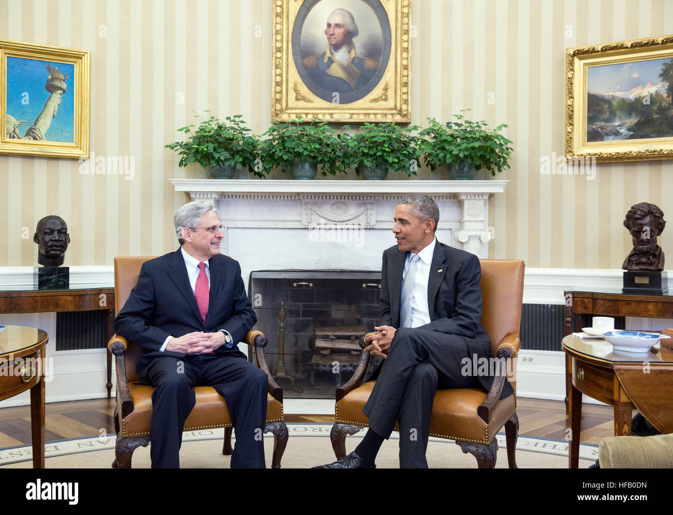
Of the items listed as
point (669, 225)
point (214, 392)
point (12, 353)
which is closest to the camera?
point (12, 353)

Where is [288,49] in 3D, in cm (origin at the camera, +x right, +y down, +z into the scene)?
(-44, -191, 492)

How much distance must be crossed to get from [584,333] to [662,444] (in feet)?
5.06

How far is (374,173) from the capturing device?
466 cm

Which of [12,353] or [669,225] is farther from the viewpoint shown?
[669,225]

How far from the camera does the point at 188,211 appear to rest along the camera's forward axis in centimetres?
294

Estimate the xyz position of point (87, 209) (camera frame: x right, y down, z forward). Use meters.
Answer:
(-2.26, -0.43, 4.87)

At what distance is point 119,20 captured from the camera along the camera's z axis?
192 inches

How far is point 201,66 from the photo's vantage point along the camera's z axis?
4965mm

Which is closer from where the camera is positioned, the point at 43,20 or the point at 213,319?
the point at 213,319

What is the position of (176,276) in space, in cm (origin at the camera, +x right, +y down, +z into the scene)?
(-85, 10, 286)

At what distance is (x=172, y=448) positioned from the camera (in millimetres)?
2400

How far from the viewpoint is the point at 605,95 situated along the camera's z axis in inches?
184

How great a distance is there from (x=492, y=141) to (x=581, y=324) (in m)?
1.68

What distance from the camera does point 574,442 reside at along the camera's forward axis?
2717 millimetres

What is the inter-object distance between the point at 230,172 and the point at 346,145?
104 cm

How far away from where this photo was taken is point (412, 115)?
197 inches

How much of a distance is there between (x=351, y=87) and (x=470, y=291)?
2.79 m

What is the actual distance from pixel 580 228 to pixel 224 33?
145 inches

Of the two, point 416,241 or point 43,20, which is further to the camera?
point 43,20

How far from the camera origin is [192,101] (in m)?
4.97

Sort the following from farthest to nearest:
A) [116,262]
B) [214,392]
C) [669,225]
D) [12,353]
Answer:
[669,225] > [116,262] > [214,392] > [12,353]

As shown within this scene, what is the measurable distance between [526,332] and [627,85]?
2.31 metres
